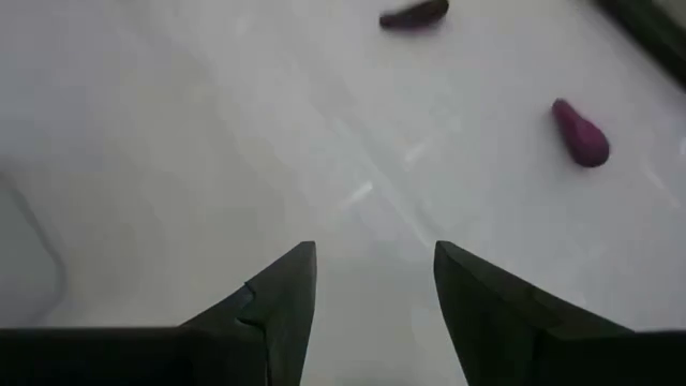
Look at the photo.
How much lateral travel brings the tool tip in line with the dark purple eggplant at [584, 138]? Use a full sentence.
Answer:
Measured left/right from the fingertips, the dark purple eggplant at [584, 138] sits 17.4 cm to the right.
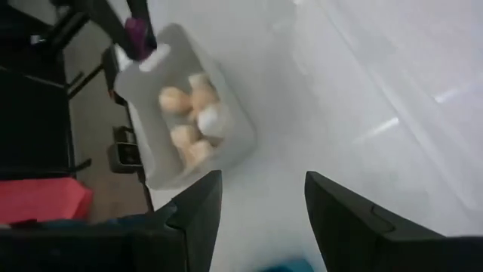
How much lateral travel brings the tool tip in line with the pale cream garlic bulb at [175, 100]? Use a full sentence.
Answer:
Measured left/right from the fingertips, the pale cream garlic bulb at [175, 100] sits 11.0 cm to the left.
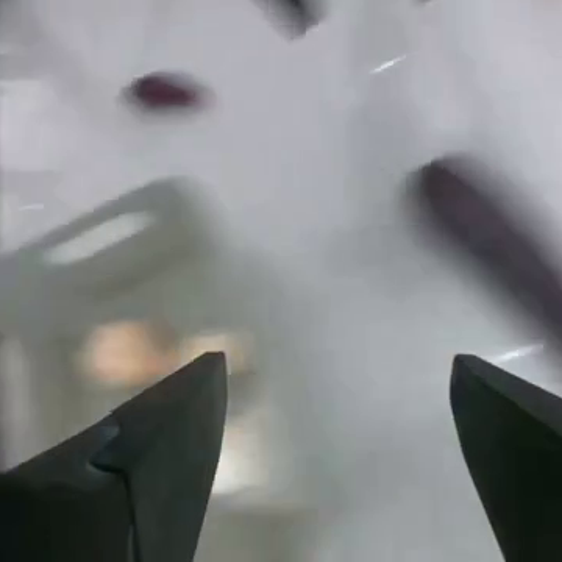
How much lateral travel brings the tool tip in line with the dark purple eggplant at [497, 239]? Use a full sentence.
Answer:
Measured left/right from the fingertips, the dark purple eggplant at [497, 239] sits 8.7 cm to the right.
